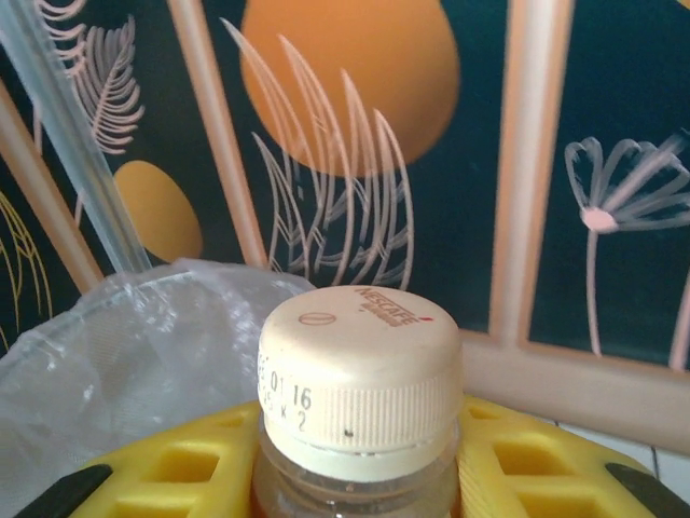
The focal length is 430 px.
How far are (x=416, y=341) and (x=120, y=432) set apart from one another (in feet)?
1.351

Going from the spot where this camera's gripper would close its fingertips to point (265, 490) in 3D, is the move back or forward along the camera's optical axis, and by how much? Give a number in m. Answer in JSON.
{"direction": "back", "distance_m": 0.021}

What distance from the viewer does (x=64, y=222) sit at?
0.629m

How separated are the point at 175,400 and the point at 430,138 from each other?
362mm

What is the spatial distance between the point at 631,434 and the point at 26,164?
33.26 inches

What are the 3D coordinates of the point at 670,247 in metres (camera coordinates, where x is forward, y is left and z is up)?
(0.377, -0.291, 0.014)

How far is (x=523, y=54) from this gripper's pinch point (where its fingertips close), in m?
0.355

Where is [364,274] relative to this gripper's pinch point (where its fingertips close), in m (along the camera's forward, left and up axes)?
(0.450, -0.024, 0.020)

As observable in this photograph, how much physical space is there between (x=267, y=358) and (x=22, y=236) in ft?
2.212

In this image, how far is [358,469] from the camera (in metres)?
0.061

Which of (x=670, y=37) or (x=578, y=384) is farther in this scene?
(x=578, y=384)

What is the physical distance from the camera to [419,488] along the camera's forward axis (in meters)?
0.067

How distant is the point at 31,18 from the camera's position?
534 mm

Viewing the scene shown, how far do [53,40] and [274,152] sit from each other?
34.2cm

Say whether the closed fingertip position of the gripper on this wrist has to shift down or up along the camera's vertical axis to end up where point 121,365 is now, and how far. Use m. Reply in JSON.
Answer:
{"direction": "down", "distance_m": 0.058}

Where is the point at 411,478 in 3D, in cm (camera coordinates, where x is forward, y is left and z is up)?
(6.4, -1.0, -3.2)

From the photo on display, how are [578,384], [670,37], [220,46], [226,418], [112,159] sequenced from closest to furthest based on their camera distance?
[226,418] → [670,37] → [220,46] → [578,384] → [112,159]

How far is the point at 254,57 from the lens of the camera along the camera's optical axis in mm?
445

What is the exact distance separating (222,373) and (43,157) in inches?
17.03

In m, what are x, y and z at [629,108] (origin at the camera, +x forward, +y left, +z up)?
(0.335, -0.226, 0.123)

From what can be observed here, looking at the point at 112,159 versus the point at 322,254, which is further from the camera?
the point at 112,159

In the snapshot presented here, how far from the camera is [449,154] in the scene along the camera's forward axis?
16.38 inches

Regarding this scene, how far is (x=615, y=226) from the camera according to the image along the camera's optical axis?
0.386m

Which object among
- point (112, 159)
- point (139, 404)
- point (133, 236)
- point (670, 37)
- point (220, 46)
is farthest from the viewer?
point (133, 236)

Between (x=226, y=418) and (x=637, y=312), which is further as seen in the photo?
(x=637, y=312)

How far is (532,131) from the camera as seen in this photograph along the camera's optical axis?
1.225 feet

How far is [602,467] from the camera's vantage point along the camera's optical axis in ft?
0.199
